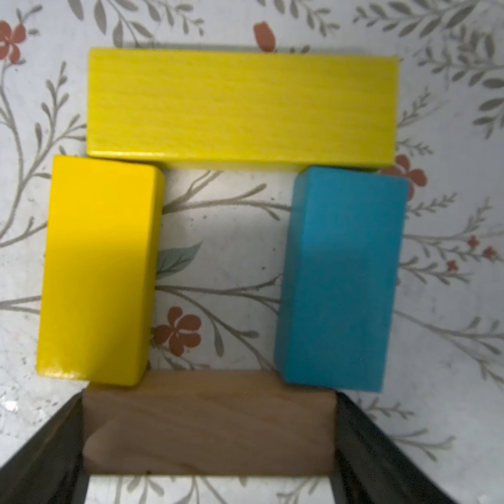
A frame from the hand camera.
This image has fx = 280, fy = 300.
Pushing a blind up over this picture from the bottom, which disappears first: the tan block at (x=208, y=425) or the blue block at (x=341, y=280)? The tan block.
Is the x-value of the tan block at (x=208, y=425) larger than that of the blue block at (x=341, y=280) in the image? No.
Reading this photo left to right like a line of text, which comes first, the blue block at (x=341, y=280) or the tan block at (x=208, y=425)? The tan block.
